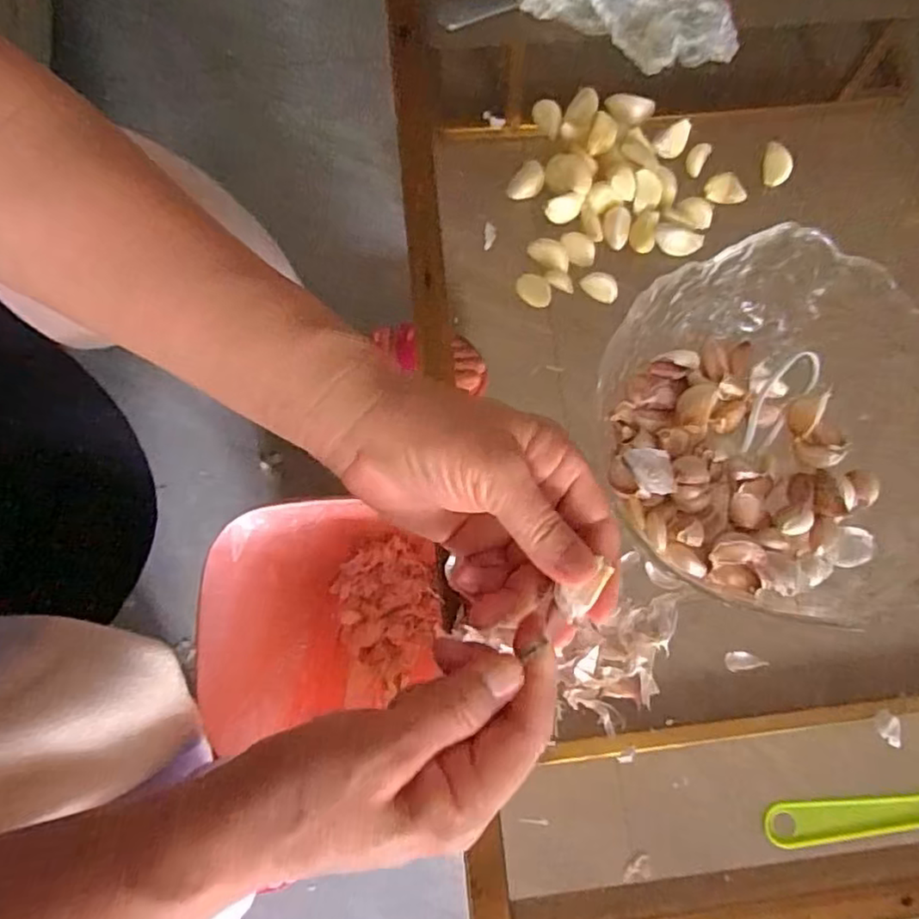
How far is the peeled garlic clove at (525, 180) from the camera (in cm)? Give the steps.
Opposite edges: (539, 161), (509, 198)
Real span: about 3.1 cm
Apparent span = sqrt((539 - 509)^2 + (198 - 161)^2) = 48 px
Focal length: about 620 px
Distance from the camera = focal length * real span / apparent span = 620 * 3.1 / 48 = 40.0 cm
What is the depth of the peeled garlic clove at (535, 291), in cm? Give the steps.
Opposite edges: (515, 290), (552, 291)
Real span: about 2.3 cm
Apparent span = sqrt((552 - 515)^2 + (291 - 290)^2) = 37 px
Distance from the camera = focal length * real span / apparent span = 620 * 2.3 / 37 = 38.5 cm
